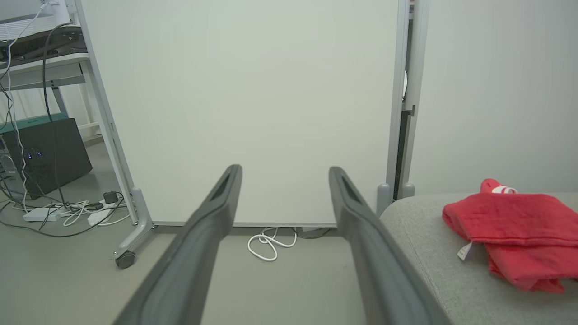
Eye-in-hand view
* **camera range to the spot at pixel [282, 47] (centimetres):** 65.1
* **camera range to the spot at pixel [119, 248] (centimetres):** 82.4
* **camera range to the spot at pixel [97, 16] (centimetres):** 68.1
* **camera range to the spot at pixel [106, 90] (centimetres):** 77.3
* **camera range to the spot at pixel [477, 69] (centimetres):** 59.9
* **camera range to the spot at pixel [527, 105] (centimetres):** 60.8
